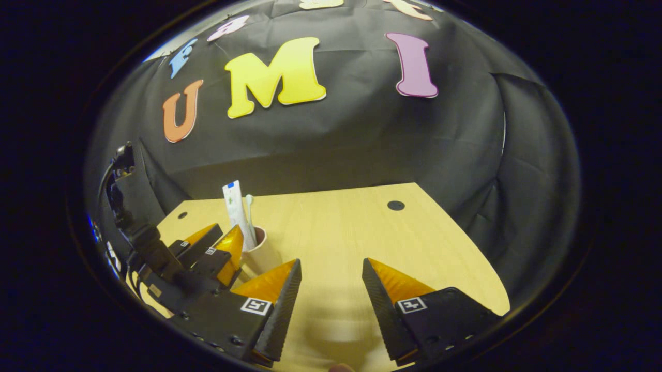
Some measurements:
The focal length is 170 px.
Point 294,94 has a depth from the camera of 39.0 cm.
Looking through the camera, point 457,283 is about 20.3 cm away.
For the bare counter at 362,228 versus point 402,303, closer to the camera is point 402,303.
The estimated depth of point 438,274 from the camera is 23.5 cm.
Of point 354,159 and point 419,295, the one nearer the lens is point 419,295.
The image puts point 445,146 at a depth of 44.8 cm.
